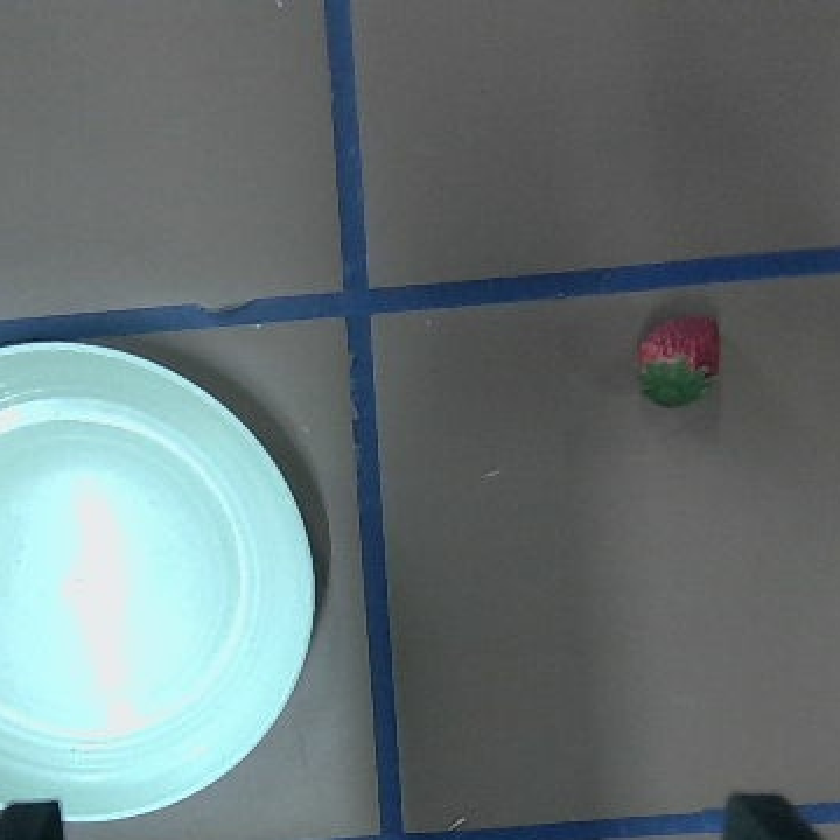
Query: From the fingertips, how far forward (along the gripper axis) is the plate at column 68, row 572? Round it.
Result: Approx. 29 cm.
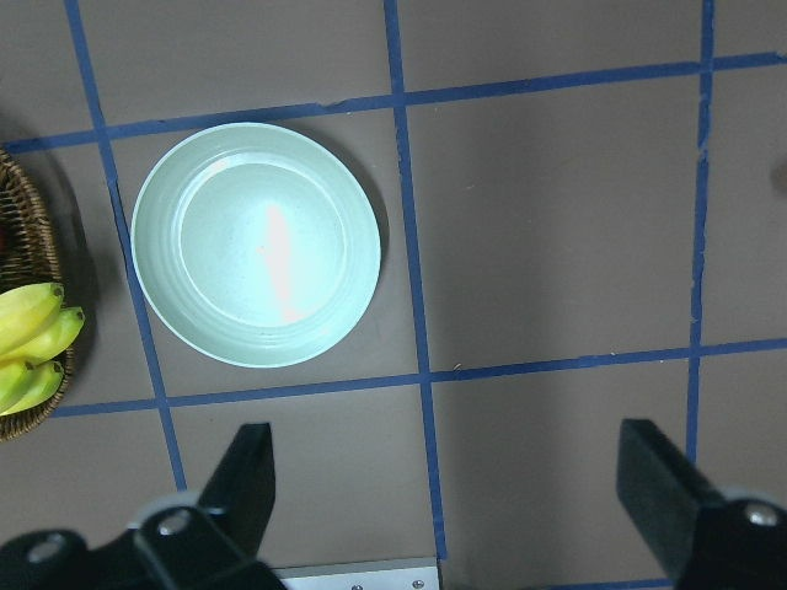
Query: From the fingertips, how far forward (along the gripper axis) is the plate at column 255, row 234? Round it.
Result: Approx. 32 cm.
